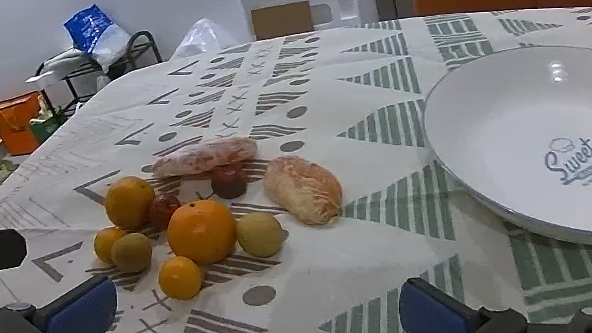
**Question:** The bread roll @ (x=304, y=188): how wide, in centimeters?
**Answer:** 3.5 cm

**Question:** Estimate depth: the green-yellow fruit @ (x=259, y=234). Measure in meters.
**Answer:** 0.256 m

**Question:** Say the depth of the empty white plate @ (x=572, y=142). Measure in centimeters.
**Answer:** 24.8 cm

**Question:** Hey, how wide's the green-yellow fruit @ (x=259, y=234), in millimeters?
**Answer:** 29 mm

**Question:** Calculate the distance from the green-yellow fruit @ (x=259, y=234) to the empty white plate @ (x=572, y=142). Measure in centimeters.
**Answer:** 21.8 cm

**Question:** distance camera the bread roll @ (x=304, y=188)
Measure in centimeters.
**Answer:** 28.5 cm

